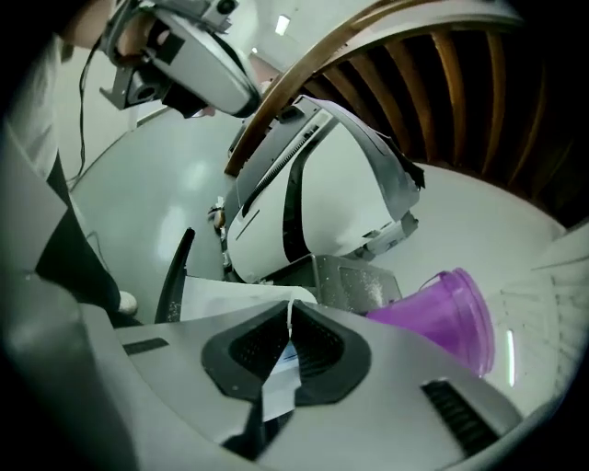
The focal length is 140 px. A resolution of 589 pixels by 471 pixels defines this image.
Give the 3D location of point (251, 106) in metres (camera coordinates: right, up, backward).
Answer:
(-0.027, 0.081, -0.069)

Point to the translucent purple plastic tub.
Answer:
[442,318]

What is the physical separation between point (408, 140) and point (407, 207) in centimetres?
130.9

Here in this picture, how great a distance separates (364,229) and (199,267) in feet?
2.973

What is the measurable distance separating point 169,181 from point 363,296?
1335 mm

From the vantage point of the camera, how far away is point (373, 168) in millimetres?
307

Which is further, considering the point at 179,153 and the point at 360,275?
the point at 179,153

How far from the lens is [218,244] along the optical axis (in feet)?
2.917

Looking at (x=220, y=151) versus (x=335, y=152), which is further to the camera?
(x=220, y=151)

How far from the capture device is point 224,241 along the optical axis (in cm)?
84.3

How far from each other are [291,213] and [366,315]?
0.354m

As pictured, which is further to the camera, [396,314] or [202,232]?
[202,232]

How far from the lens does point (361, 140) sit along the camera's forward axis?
0.312 metres

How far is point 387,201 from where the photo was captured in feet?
1.101

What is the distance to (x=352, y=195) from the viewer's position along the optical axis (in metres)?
0.358

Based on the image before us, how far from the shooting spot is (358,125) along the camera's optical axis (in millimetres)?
331

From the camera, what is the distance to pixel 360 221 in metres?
0.391

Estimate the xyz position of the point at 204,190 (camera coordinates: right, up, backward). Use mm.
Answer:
(-725, 337, -991)
